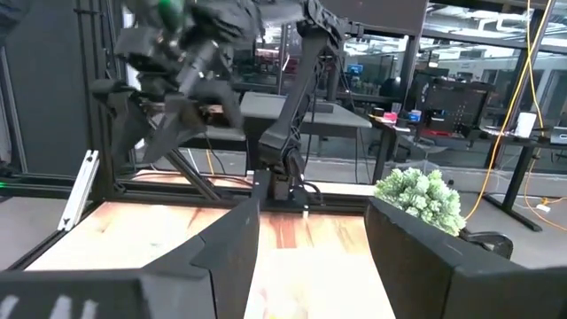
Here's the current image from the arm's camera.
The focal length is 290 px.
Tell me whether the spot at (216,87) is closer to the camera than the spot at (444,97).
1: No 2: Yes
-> 2
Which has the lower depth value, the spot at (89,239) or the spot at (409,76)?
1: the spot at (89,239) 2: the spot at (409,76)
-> 1
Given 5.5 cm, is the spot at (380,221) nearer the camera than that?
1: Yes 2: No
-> 2
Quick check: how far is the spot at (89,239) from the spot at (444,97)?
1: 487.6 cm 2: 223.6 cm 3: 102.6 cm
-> 2
